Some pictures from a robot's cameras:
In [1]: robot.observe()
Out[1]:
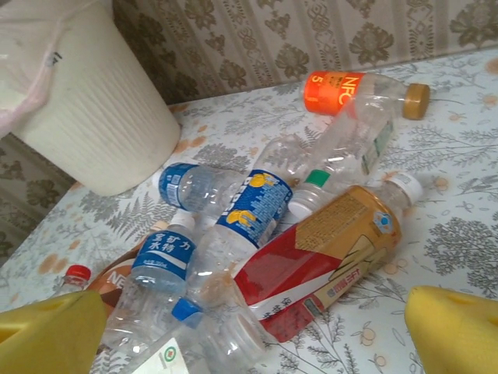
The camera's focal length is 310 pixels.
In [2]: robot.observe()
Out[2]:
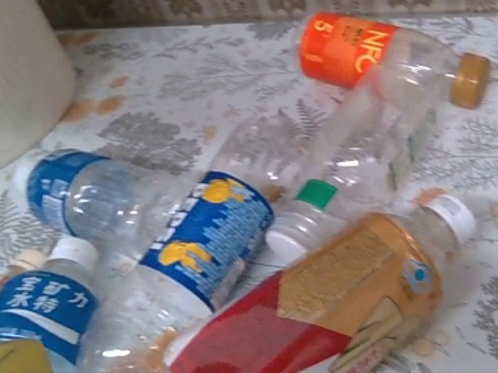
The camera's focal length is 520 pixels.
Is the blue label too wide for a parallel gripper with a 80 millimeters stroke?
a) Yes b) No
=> b
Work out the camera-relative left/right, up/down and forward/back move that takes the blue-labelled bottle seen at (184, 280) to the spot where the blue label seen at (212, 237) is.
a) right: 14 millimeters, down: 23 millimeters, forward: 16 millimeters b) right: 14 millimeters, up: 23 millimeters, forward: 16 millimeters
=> b
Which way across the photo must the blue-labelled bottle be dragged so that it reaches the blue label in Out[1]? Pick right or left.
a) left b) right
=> b
